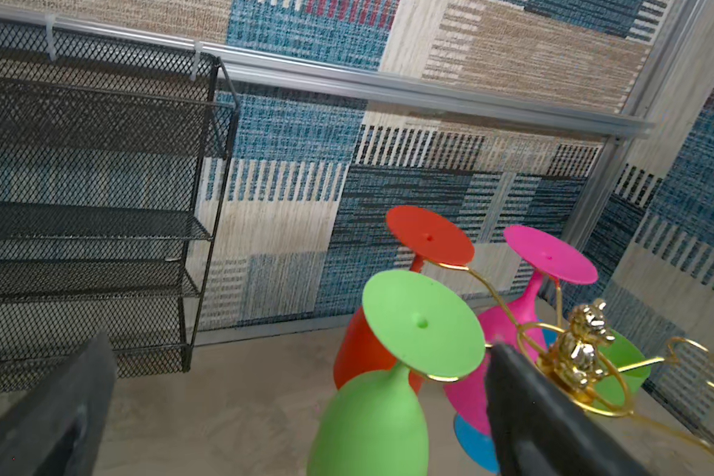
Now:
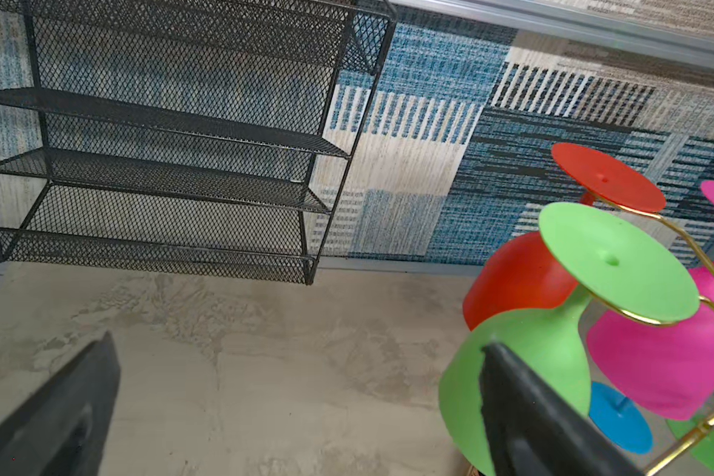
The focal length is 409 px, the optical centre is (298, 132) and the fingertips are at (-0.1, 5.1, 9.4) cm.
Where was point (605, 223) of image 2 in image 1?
[418, 286]
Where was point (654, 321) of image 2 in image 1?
[448, 379]
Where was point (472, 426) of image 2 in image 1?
out of view
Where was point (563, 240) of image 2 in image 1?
[380, 312]
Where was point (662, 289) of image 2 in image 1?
[456, 345]
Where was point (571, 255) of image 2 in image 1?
[385, 326]
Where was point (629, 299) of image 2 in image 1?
[429, 360]
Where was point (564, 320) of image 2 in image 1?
[397, 380]
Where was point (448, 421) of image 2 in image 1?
out of view
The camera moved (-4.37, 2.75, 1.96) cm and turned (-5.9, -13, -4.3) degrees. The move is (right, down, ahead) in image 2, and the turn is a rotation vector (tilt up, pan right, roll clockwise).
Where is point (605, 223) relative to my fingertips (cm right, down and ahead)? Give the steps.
Match in image 1: (418, 286)
Lens distortion: small
Without the rotation = (418, 286) rotated by (5.9, 13, 4.3) degrees = (510, 264)
Parallax in x = 510 - 605 = -95 px
Pixels from centre = 510 - 298 = 212 px
Depth = (focal length * move right - pixels from centre * move ahead) / parallax = (409 * (-4.37) - 212 * 1.96) / (-95) = (-1787.33 - 415.52) / (-95) = -2202.85 / (-95) = 23.2 cm
Right of the camera: about 17.5 cm
Down from the camera: about 4.8 cm
Offset = (right, down, depth) - fingertips = (17.5, 4.8, 23.2) - (-0.1, 5.1, 9.4) = (17.6, -0.3, 13.8) cm
Between the fingers? no
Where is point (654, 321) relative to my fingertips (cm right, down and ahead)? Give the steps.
Match in image 1: (448, 379)
Lens distortion: small
Without the rotation = (448, 379) rotated by (5.9, 13, 4.3) degrees = (532, 362)
Parallax in x = 532 - 654 = -122 px
Pixels from centre = 532 - 298 = 234 px
Depth = (focal length * move right - pixels from centre * move ahead) / parallax = (409 * (-4.37) - 234 * 1.96) / (-122) = (-1787.33 - 458.64) / (-122) = -2245.97 / (-122) = 18.4 cm
Right of the camera: about 16.2 cm
Down from the camera: about 8.0 cm
Offset = (right, down, depth) - fingertips = (16.2, 8.0, 18.4) - (-0.1, 5.1, 9.4) = (16.3, 2.9, 9.0) cm
Between the fingers? no
